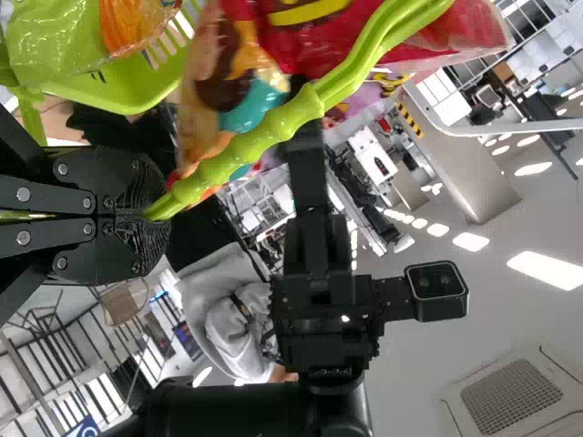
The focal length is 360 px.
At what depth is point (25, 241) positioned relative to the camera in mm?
122

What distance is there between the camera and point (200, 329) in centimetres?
159.5

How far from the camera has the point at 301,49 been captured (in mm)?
178

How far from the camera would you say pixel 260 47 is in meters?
0.180

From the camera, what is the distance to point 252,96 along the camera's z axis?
183 mm

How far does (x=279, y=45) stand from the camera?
0.179 meters

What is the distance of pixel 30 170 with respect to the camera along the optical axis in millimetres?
130

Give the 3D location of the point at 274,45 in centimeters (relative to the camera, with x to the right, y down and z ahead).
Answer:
(-0.8, -8.5, 17.9)

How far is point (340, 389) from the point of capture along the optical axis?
0.832ft

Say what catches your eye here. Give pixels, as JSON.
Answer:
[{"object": "green handle", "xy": [273, 123]}]
